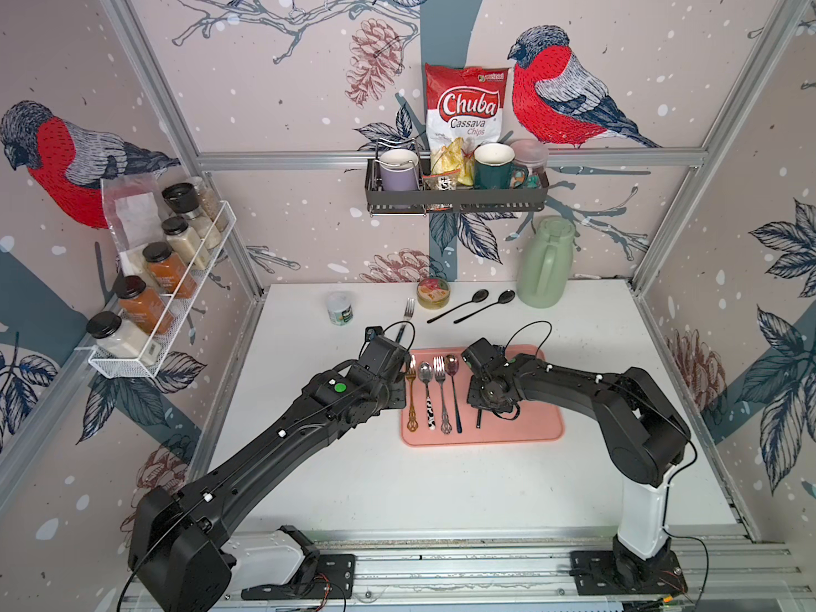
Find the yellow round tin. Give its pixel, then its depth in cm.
(433, 293), 117.0 cm
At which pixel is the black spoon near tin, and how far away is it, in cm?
(482, 294), 120.3 cm
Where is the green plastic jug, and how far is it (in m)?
(542, 276), 1.031 m
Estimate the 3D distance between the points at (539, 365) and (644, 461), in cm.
22.6
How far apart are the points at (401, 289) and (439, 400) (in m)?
0.40
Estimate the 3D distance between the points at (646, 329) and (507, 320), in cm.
39.0
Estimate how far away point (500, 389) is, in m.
0.71
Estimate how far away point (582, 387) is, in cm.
58.1
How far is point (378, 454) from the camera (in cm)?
89.4
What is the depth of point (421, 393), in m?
0.99
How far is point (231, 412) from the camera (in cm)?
97.3
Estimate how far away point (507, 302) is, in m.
1.19
